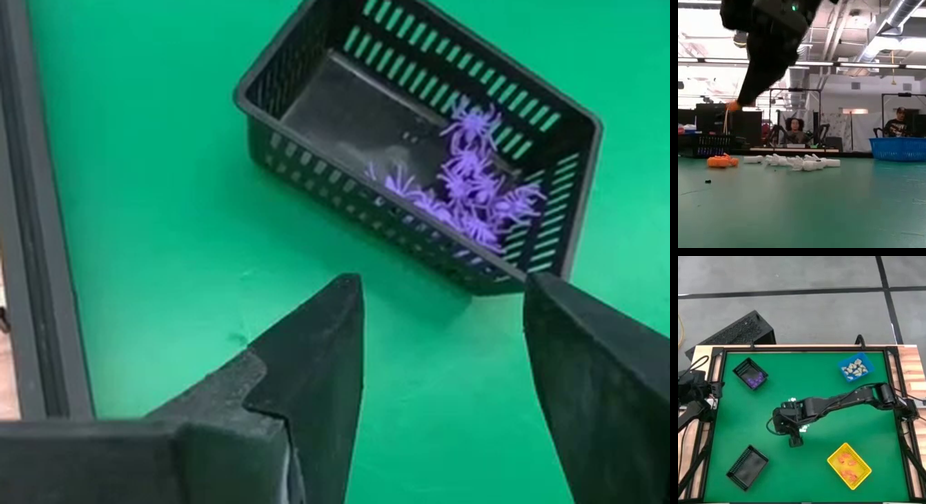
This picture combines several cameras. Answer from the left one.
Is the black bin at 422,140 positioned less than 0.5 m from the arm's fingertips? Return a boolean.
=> true
